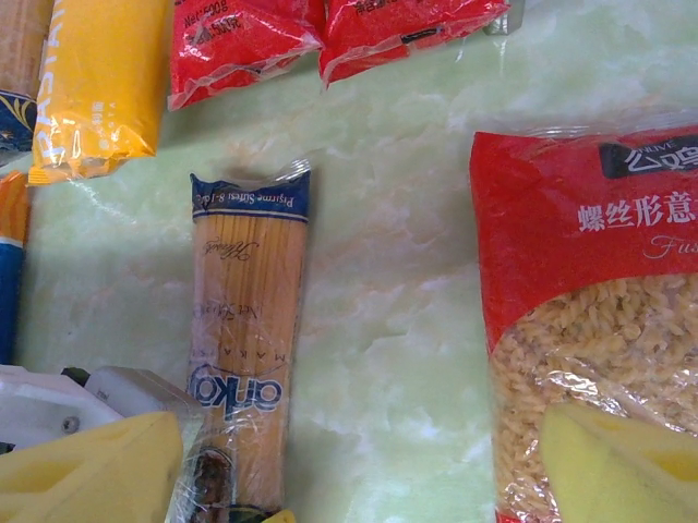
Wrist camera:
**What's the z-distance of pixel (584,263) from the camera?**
Looks like 18.4 centimeters.

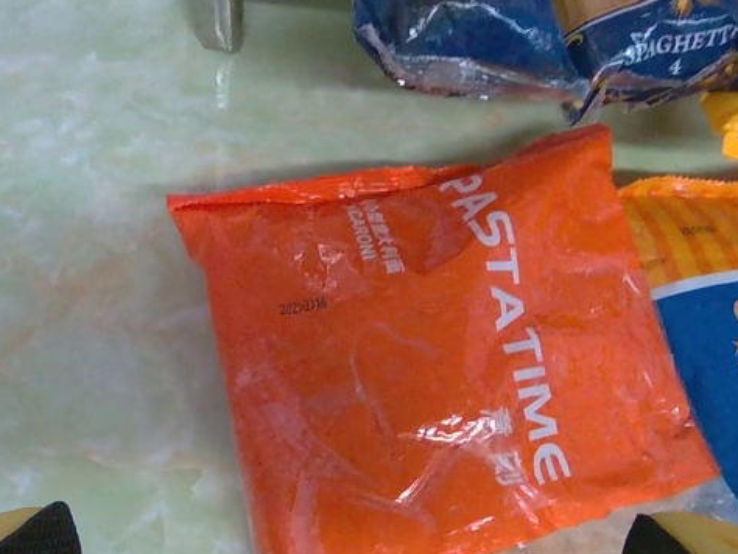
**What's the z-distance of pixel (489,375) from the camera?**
Looks like 20.4 centimeters.

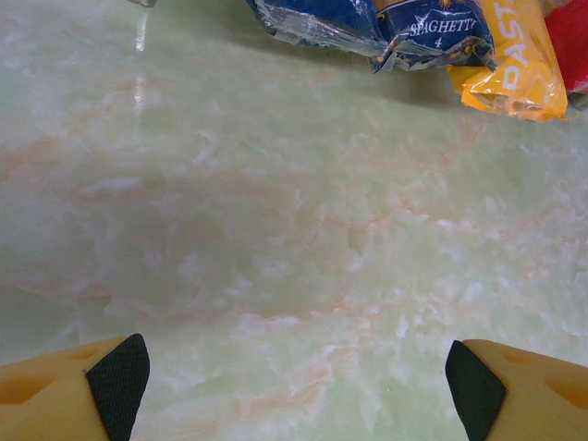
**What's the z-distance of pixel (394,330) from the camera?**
Looks like 23.7 centimeters.

